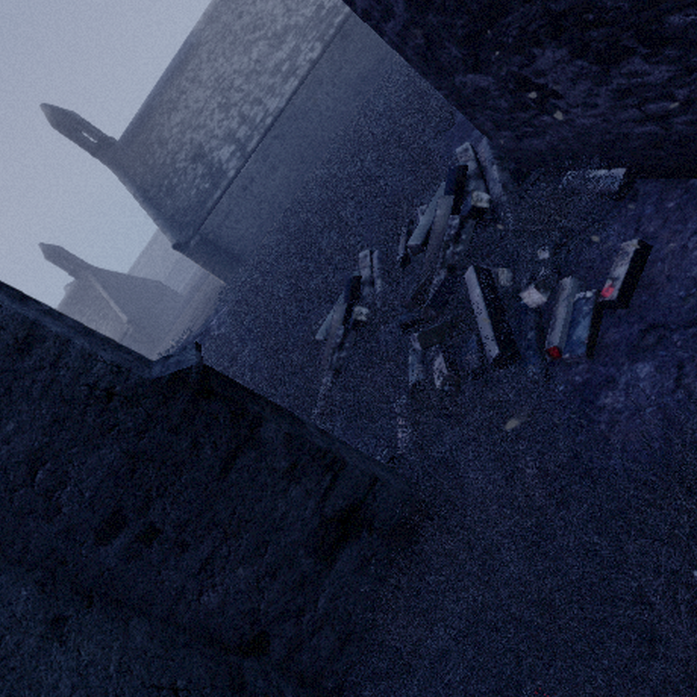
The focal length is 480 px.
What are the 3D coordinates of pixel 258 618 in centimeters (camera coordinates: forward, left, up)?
(301, 54, -157)

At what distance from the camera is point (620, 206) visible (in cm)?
397

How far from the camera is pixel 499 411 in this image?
3.43 m

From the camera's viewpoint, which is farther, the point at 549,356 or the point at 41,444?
the point at 549,356

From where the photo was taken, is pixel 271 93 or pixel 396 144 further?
pixel 271 93

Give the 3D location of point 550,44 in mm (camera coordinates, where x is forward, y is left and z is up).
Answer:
(3068, -1341, 2023)

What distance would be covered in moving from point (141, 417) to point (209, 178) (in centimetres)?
2271

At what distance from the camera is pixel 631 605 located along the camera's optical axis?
6.88ft

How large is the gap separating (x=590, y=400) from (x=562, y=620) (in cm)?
140

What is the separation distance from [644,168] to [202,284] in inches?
1598

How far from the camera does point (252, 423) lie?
2.84m

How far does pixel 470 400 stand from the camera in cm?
378

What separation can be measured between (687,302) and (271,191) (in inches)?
866

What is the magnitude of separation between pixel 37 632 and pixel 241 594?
1.04 m

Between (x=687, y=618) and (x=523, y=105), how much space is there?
3.71 metres

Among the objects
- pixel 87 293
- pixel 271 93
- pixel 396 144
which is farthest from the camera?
pixel 87 293

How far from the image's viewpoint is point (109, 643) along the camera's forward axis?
2501 millimetres

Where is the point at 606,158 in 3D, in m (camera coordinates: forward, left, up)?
(3.99, -2.17, 1.61)

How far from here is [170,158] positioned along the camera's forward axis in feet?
79.4

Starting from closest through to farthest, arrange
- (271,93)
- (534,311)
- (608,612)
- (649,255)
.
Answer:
(608,612) → (649,255) → (534,311) → (271,93)

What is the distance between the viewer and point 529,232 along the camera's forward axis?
4.06m

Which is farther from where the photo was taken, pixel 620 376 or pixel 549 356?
pixel 549 356

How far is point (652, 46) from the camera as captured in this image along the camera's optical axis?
8.44 feet
